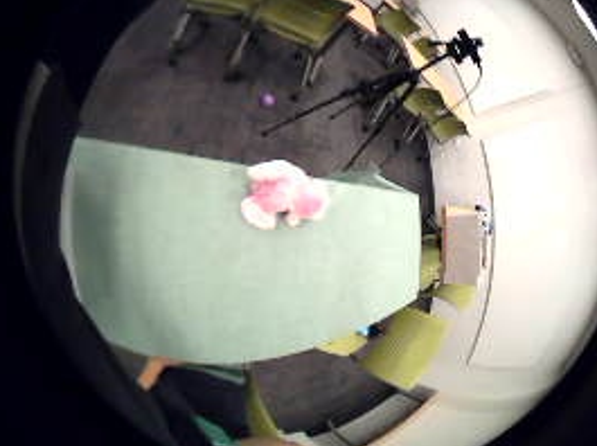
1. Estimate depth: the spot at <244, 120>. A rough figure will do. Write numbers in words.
One thousand nineteen millimetres.
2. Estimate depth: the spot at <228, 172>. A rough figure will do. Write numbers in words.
Three hundred seventeen millimetres.
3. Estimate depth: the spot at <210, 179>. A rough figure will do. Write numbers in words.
Three hundred five millimetres.
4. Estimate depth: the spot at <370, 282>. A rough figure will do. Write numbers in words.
Four hundred eighty-nine millimetres.
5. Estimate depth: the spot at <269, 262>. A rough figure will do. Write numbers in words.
Three hundred sixty millimetres.
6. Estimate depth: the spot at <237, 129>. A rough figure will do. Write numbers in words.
One thousand seven millimetres.
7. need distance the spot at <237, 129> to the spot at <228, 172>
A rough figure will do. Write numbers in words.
Nine hundred five millimetres.
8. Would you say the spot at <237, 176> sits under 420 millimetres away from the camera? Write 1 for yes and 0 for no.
1
